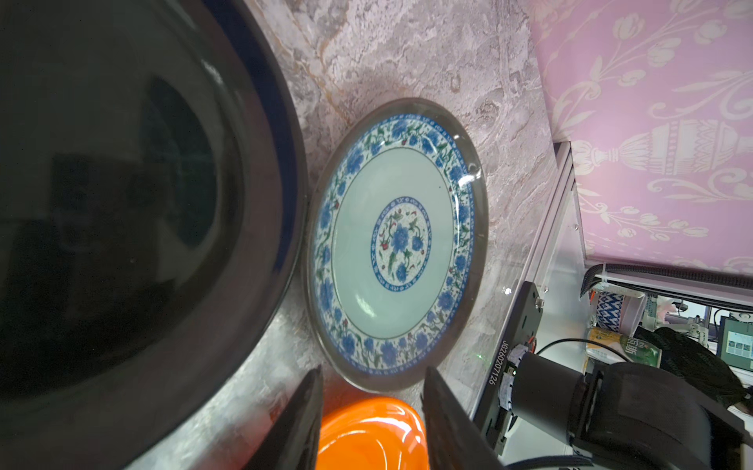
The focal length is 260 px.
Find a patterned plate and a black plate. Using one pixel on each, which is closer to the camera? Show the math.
Patterned plate: pixel (395, 245), depth ≈ 15.8 cm
Black plate: pixel (153, 160), depth ≈ 8.0 cm
Depths: 8.0 < 15.8
Closer: black plate
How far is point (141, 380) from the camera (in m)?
0.08
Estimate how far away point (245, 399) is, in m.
0.11
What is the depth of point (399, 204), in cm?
15.7
